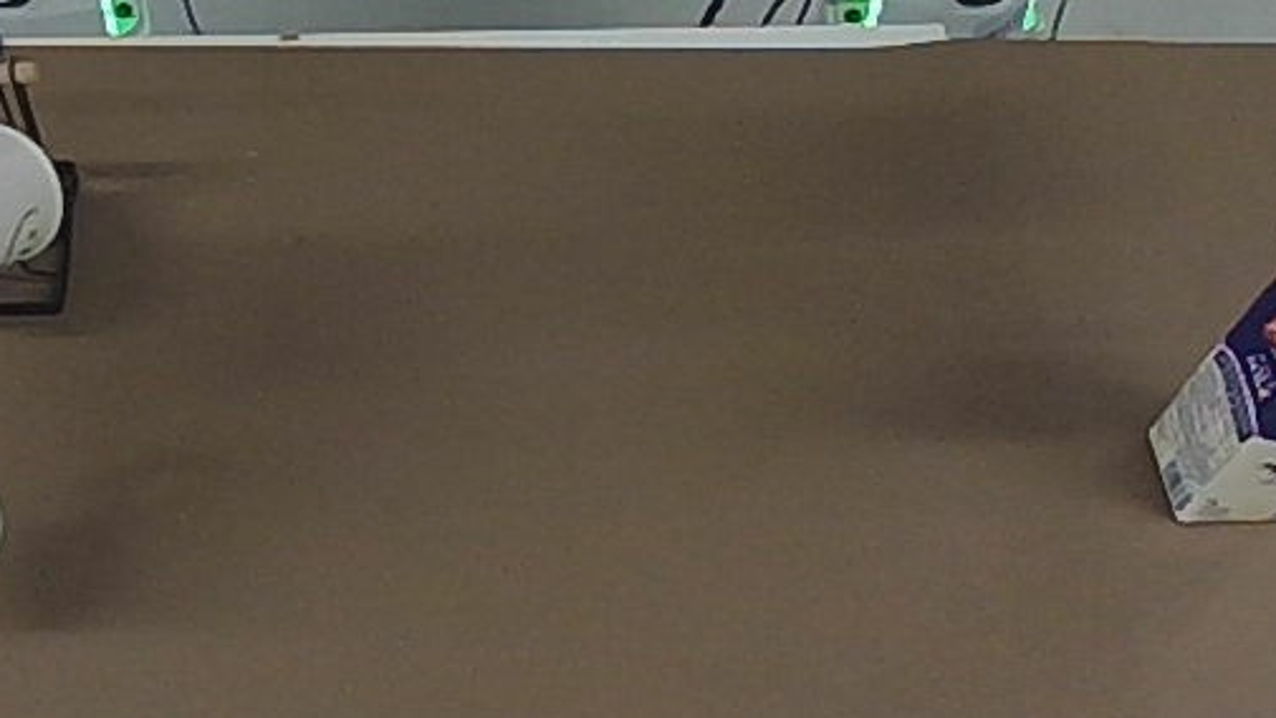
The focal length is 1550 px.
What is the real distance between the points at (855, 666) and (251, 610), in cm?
37.1
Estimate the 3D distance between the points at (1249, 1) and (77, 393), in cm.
172.3
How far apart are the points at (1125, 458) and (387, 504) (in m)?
0.488
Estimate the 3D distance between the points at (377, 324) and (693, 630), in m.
0.308
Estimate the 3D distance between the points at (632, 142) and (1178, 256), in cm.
40.8
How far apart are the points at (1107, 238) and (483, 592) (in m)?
0.540
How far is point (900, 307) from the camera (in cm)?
110.5
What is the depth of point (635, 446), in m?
1.030
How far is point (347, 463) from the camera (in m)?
1.019
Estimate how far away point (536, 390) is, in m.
1.055
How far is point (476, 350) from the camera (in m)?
1.074
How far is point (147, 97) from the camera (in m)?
1.210
